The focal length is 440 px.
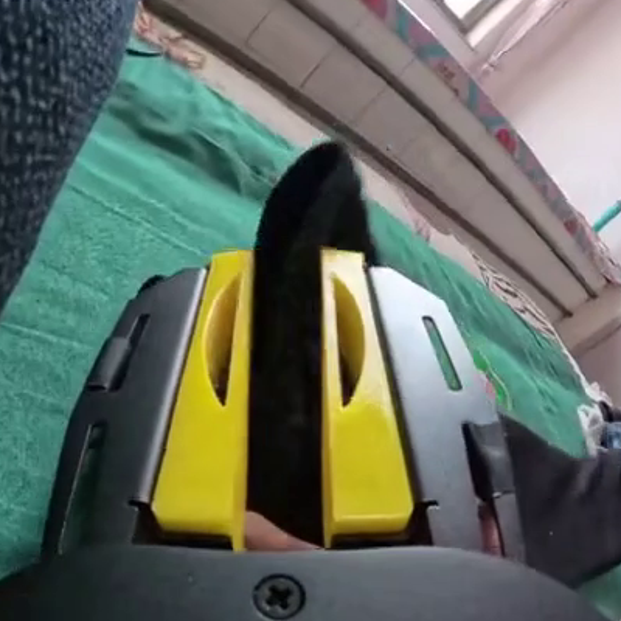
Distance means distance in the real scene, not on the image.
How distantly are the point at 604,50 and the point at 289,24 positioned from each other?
12.446 ft

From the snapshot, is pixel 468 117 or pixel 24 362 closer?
pixel 24 362

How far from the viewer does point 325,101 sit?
1.558m

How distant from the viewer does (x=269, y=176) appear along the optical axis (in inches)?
26.38

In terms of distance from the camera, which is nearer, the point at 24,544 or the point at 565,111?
the point at 24,544

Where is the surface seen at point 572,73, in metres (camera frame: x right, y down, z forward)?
(2.598, -2.232, 3.450)

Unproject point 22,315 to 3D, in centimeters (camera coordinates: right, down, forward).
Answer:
(-21.1, 0.8, 28.2)

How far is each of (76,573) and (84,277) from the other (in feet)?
1.112

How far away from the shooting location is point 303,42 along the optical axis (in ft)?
4.466

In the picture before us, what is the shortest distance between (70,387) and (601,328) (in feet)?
11.812

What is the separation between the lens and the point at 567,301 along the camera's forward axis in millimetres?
3092

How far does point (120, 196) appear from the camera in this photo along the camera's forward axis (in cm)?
42.3

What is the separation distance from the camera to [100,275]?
35.5 centimetres

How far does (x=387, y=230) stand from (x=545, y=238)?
2.052 metres

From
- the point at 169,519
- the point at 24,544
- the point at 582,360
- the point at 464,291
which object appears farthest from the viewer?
the point at 582,360

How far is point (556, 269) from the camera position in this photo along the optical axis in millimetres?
2716

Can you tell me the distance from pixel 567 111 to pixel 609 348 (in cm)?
221.9

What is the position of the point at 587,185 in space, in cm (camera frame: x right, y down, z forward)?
(237.7, -100.5, 321.8)

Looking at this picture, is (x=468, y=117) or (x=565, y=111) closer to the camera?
(x=468, y=117)

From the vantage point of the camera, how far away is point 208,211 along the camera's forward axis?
0.520 metres

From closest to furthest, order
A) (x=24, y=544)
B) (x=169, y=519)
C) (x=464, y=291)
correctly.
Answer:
(x=169, y=519) < (x=24, y=544) < (x=464, y=291)

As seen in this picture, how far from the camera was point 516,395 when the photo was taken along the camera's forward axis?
2.916 feet

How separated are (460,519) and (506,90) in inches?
194.74
